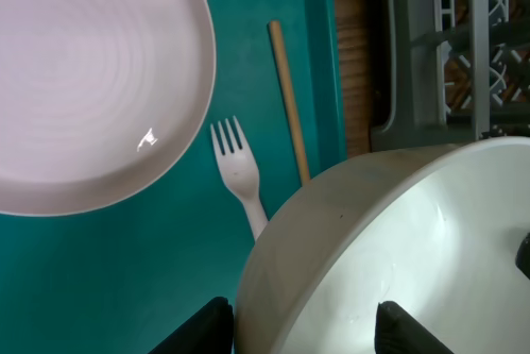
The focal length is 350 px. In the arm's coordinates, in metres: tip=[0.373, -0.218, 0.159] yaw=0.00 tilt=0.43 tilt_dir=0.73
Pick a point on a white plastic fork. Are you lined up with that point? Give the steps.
White plastic fork: at (237, 165)
Spot straight below the gripper: (232, 202)
Gap right in the picture ≈ 0.004 m
Gap up in the picture ≈ 0.027 m
Picture right, in the arm's axes = (cos(yaw), sin(yaw)) = (cos(0.00), sin(0.00)) = (1.000, 0.000)
Picture up, in the arm's axes = (-sin(yaw), cos(yaw)) = (0.000, 1.000)
Move = gap right * picture right + gap up * picture up = 0.004 * (1.000, 0.000) + 0.027 * (0.000, 1.000) = (0.004, 0.027) m
Target = tip + move = (0.373, -0.218) + (0.004, 0.027) = (0.377, -0.191) m
Length of the move = sqrt(0.004^2 + 0.027^2) = 0.027 m
Lined up (within 0.02 m)? 0.027 >= 0.02, so no
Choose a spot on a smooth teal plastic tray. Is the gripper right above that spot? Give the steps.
Smooth teal plastic tray: at (86, 282)
Spot straight below the gripper: (232, 202)
Gap right in the picture ≈ -0.097 m
Gap up in the picture ≈ -0.049 m
Picture right, in the arm's axes = (cos(yaw), sin(yaw)) = (cos(0.00), sin(0.00)) = (1.000, 0.000)
Picture up, in the arm's axes = (-sin(yaw), cos(yaw)) = (0.000, 1.000)
Move = gap right * picture right + gap up * picture up = -0.097 * (1.000, 0.000) + (-0.049) * (0.000, 1.000) = (-0.097, -0.049) m
Target = tip + move = (0.373, -0.218) + (-0.097, -0.049) = (0.276, -0.267) m
Length of the move = sqrt((-0.097)^2 + (-0.049)^2) = 0.109 m
Lined up (within 0.02 m)? 0.109 >= 0.02, so no
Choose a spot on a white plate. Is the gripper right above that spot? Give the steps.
White plate: at (90, 69)
Spot straight below the gripper: (232, 202)
Gap right in the picture ≈ -0.081 m
Gap up in the picture ≈ 0.086 m
Picture right, in the arm's axes = (cos(yaw), sin(yaw)) = (cos(0.00), sin(0.00)) = (1.000, 0.000)
Picture up, in the arm's axes = (-sin(yaw), cos(yaw)) = (0.000, 1.000)
Move = gap right * picture right + gap up * picture up = -0.081 * (1.000, 0.000) + 0.086 * (0.000, 1.000) = (-0.081, 0.086) m
Target = tip + move = (0.373, -0.218) + (-0.081, 0.086) = (0.292, -0.132) m
Length of the move = sqrt((-0.081)^2 + 0.086^2) = 0.118 m
Lined up (within 0.02 m)? 0.118 >= 0.02, so no
